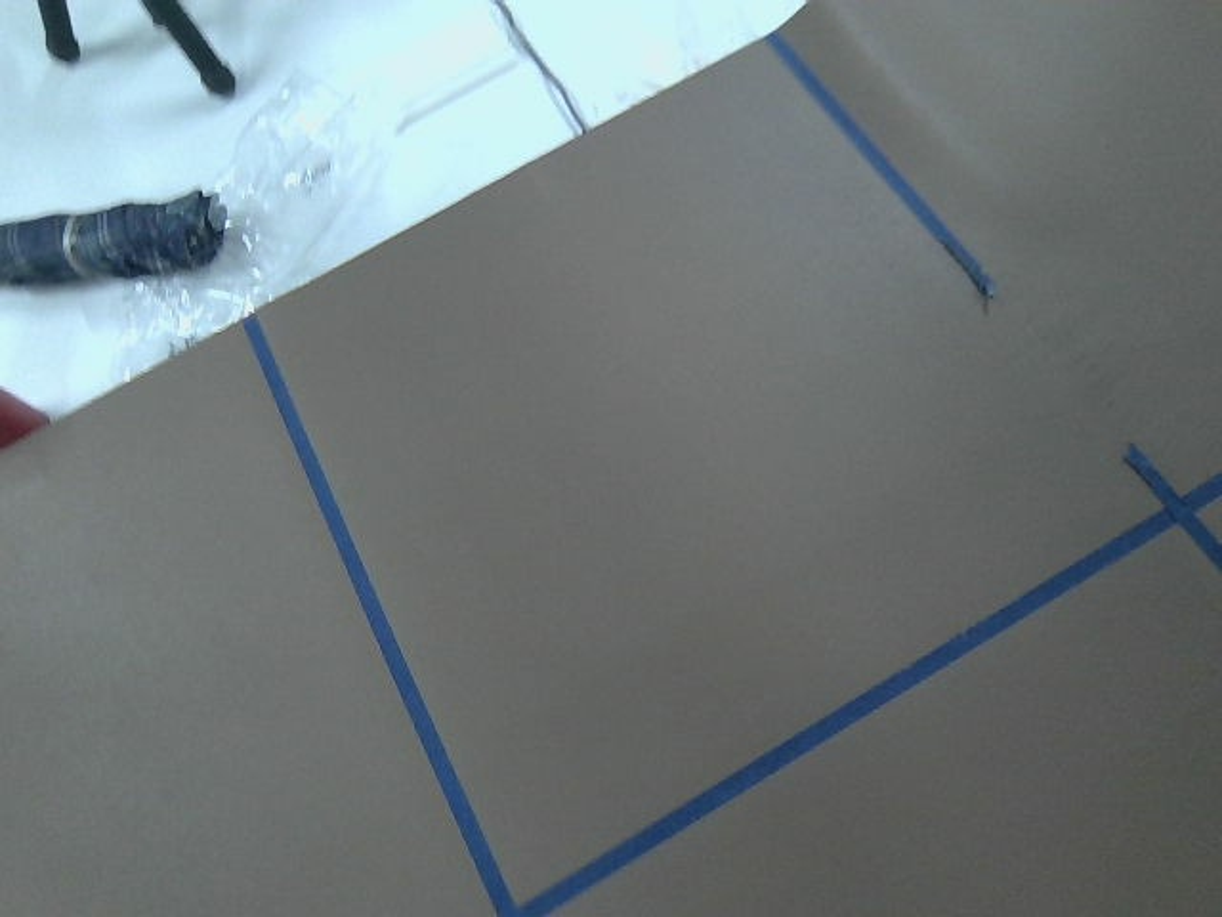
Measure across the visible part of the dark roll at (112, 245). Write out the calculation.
True size ≈ 5.5 cm
Opposite edges: (107, 209), (118, 277)
Size in the image = sqrt((118 - 107)^2 + (277 - 209)^2) = 69 px
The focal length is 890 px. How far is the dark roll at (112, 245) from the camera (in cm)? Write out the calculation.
Distance = focal length * true size / size in the image = 890 * 5.5 / 69 = 70.9 cm
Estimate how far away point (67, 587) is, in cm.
53.4
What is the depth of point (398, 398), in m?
0.551
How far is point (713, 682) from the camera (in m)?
0.466
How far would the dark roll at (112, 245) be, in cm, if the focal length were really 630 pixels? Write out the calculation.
Distance = focal length * true size / size in the image = 630 * 5.5 / 69 = 50.2 cm
